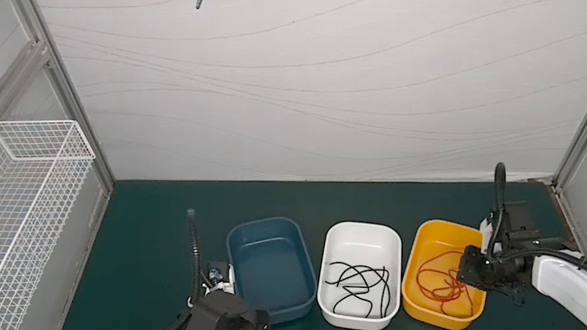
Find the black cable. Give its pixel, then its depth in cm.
(357, 280), 104.2 cm
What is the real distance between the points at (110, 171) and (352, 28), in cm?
71.3
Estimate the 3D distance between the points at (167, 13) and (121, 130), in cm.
33.8
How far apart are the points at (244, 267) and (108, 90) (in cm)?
49.0
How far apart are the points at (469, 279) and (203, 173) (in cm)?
72.5
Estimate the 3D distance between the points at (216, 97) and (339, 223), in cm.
39.7
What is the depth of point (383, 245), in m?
1.075
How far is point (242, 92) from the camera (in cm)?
107.1
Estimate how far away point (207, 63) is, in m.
1.012
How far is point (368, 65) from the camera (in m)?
0.997
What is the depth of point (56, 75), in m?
0.990
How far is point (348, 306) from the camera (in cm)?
99.0
